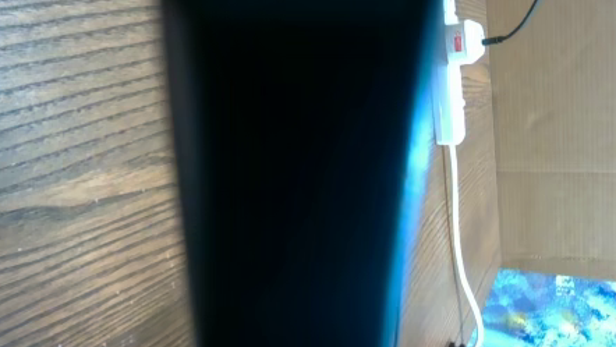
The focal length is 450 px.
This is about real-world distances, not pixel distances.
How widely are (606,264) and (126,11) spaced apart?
3.216ft

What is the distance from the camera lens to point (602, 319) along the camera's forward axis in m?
0.924

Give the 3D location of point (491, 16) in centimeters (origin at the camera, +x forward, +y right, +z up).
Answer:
(87.3, 35.2, 30.3)

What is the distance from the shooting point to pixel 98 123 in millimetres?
185

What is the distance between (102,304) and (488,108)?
83.9cm

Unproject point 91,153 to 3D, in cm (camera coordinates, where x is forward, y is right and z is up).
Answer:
(18.3, -9.0, 0.8)

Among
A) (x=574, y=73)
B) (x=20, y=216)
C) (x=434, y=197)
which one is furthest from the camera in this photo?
(x=574, y=73)

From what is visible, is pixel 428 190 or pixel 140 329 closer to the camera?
pixel 140 329

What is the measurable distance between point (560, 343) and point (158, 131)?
104.0cm

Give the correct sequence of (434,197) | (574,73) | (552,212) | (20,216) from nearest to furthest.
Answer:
1. (20,216)
2. (434,197)
3. (574,73)
4. (552,212)

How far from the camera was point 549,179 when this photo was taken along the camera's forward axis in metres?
0.896

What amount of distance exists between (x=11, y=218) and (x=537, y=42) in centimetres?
90.8

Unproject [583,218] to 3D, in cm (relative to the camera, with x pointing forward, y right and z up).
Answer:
(88.6, 52.4, -8.5)

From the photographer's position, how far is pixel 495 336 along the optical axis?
3.421ft

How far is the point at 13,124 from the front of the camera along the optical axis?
15.7cm

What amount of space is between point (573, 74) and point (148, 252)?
860mm

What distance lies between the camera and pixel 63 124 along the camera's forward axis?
0.173 metres

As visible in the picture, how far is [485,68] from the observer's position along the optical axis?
864 mm

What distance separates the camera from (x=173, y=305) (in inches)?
8.73

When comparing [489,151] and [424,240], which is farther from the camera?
[489,151]

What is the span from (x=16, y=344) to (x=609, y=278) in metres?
1.010

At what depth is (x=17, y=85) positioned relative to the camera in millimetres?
158
